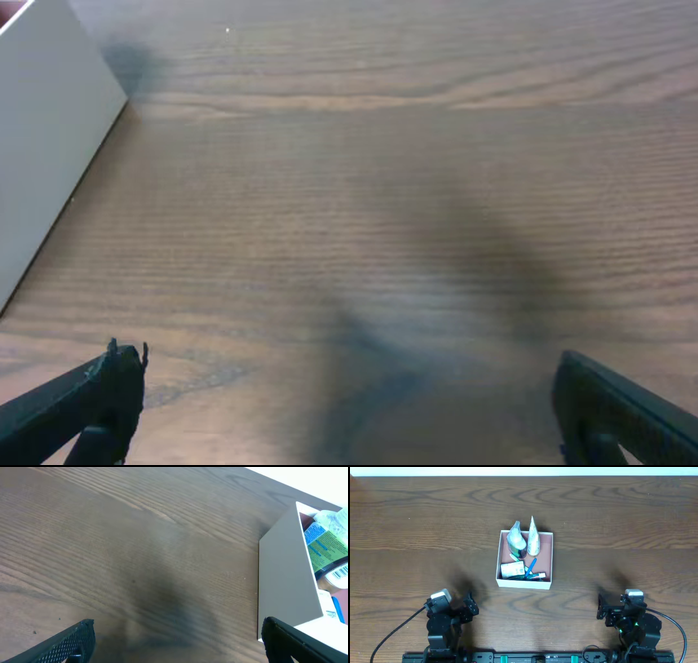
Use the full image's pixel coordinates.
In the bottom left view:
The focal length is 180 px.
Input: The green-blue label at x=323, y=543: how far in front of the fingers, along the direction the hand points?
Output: 15.2 cm.
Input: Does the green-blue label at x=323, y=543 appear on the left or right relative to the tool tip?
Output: Right.
